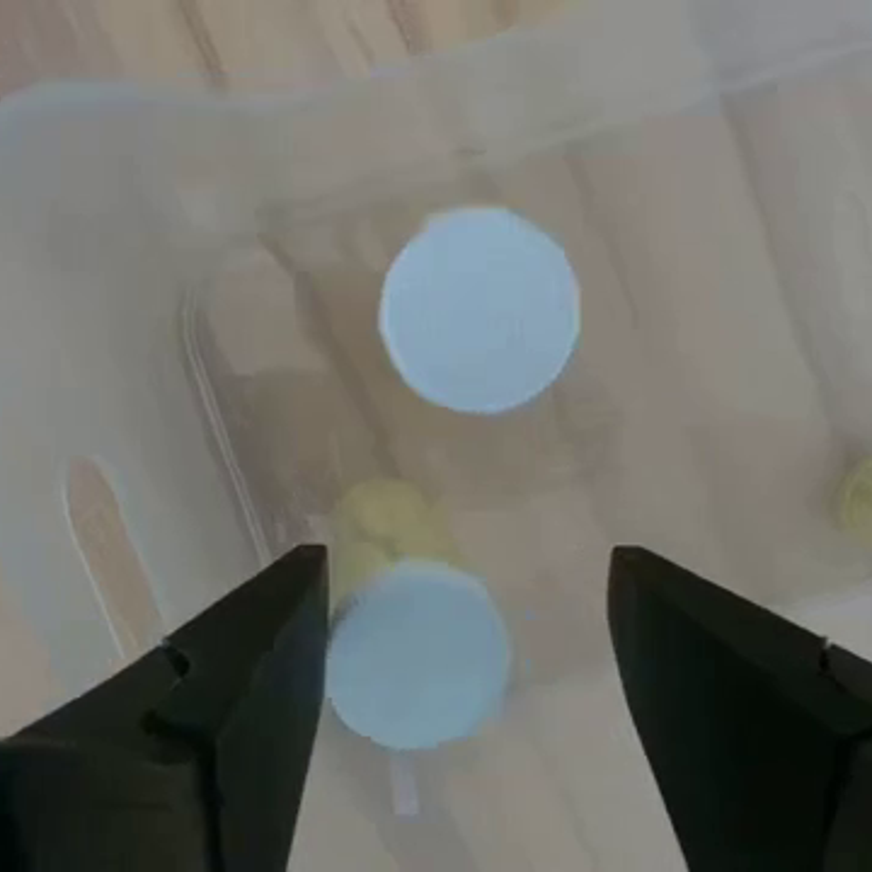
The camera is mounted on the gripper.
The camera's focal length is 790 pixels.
Is the white cap seen at 483,299 less than 8 cm from the gripper's fingertips?
yes
